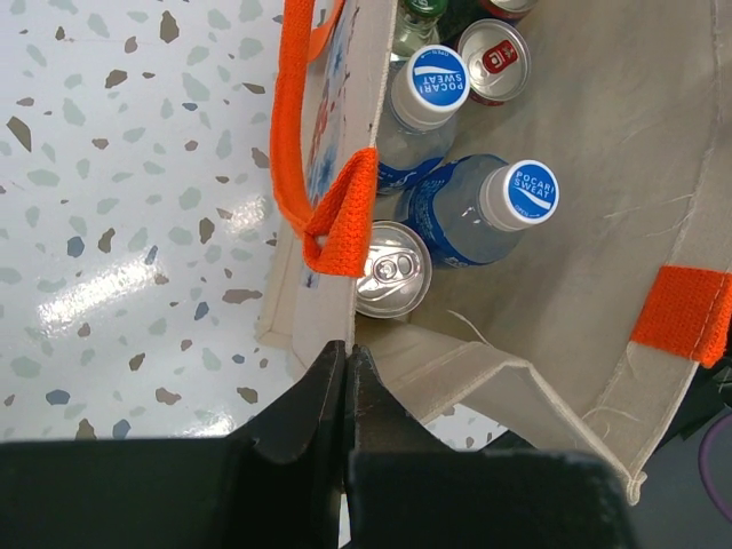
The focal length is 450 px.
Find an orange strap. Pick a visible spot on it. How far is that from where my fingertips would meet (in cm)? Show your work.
Where the fingertips would meet: pixel (348, 351), depth ≈ 14.8 cm
Orange strap: pixel (687, 309), depth ≈ 18.4 cm
Forward = object depth - fingertip depth = 18.4 - 14.8 = 3.6 cm
Right of the fingertips ≈ 13.9 cm
Down from the fingertips ≈ -1.1 cm
Distance = √(forward² + right² + down²) = √(3.6² + 13.9² + (-1.1)²) = 14.4 cm
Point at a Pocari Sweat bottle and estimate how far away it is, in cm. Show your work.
Position in the image: (471, 211)
Edges: (448, 164), (516, 244)
Apparent size = √((516 - 448)² + (244 - 164)²) = 105 px
True size ≈ 5.7 cm
Distance from the camera = focal length × true size / apparent size = 450 × 5.7 / 105 = 24.4 cm
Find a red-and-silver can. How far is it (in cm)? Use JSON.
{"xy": [494, 52], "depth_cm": 27.7}
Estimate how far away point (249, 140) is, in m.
0.37
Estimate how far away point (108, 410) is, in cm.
34.2
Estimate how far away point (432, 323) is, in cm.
33.5
